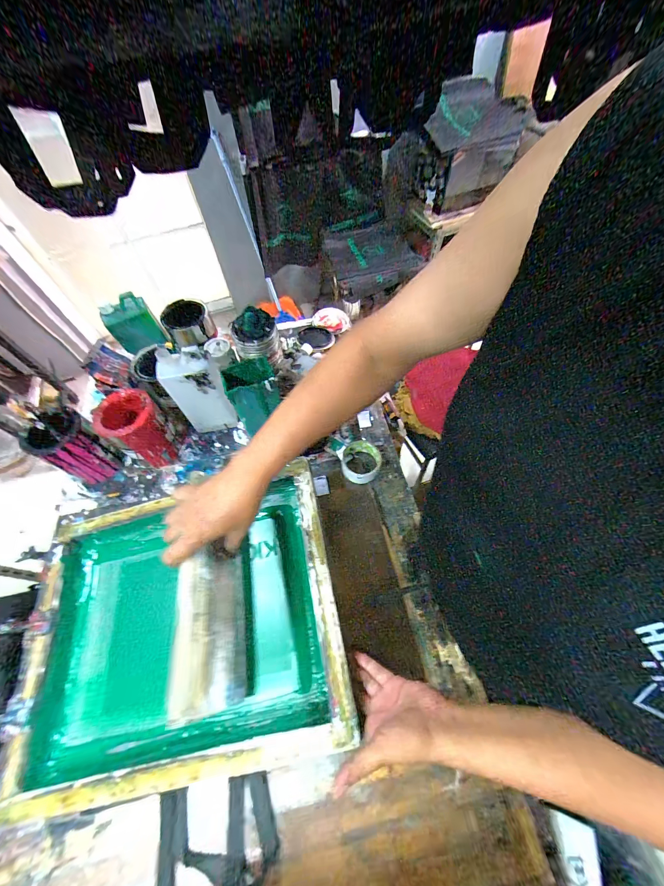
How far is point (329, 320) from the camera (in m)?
0.89
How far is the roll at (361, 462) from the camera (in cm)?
67.8
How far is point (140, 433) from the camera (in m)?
0.59
